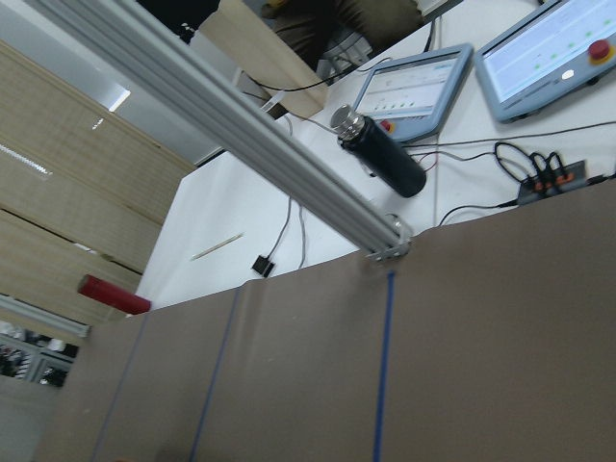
pixel (580, 21) to pixel (384, 173) dist (millimeters):
408
distance pixel (497, 253) to pixel (95, 438) (millimeters):
1099
true distance pixel (241, 307) to pixel (476, 215) (millimeters):
502
pixel (580, 21) z-depth (millimeters):
740
depth at pixel (594, 191) (millimeters):
513
pixel (476, 215) z-depth (millimeters):
735
deeper of pixel (384, 173) and pixel (497, 253):
pixel (384, 173)
